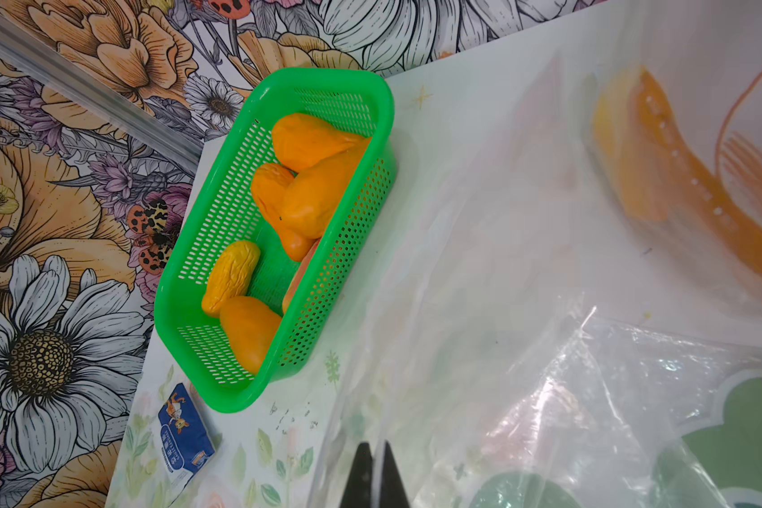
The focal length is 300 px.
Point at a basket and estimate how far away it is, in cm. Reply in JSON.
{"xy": [349, 98], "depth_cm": 35.4}
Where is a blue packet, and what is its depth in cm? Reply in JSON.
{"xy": [187, 448], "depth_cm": 41.4}
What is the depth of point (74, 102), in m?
0.529
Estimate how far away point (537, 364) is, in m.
0.263
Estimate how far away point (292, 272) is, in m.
0.429
